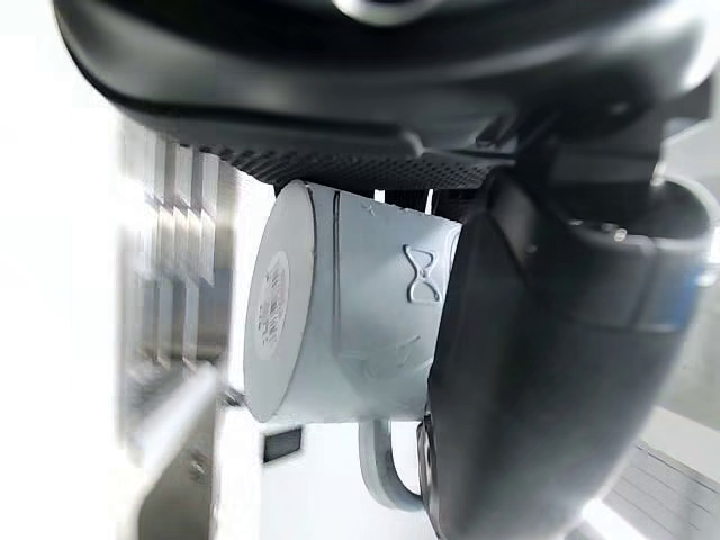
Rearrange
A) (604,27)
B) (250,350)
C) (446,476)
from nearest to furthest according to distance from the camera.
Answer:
(604,27) → (446,476) → (250,350)

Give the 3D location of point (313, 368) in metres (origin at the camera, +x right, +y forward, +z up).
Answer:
(-0.013, 0.072, -0.018)

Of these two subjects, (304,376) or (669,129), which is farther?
(304,376)

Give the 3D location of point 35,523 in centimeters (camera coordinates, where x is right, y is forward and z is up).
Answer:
(-17.0, 15.9, -12.0)

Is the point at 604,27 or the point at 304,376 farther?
the point at 304,376

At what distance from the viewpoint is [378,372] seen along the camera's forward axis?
7.5cm

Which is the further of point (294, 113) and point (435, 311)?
point (435, 311)

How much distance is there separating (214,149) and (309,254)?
27 millimetres

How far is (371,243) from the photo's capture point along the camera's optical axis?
7.6cm

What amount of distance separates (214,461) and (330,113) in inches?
25.68

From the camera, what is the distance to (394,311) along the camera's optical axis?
2.96 inches

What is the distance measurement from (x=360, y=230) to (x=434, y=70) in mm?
38

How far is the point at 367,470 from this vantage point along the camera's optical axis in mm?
88

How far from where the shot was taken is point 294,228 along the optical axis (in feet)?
0.254

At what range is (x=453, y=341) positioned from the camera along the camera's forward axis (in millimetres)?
61

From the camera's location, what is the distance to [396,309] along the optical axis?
75 mm

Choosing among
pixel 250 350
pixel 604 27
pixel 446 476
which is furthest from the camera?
pixel 250 350

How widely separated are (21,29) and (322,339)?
0.598 ft

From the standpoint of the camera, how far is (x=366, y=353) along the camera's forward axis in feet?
0.240

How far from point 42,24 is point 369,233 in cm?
18.3

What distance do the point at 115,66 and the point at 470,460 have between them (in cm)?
8.7

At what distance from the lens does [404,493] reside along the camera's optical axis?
0.086m

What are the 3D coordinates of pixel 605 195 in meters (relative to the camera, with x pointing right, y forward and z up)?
(0.031, 0.046, 0.012)
